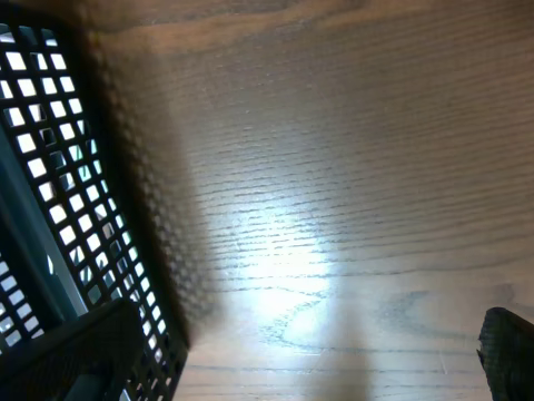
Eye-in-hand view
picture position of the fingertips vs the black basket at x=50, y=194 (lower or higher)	lower
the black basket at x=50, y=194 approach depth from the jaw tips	0.090 meters
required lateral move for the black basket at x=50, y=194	left
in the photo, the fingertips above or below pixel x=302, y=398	above
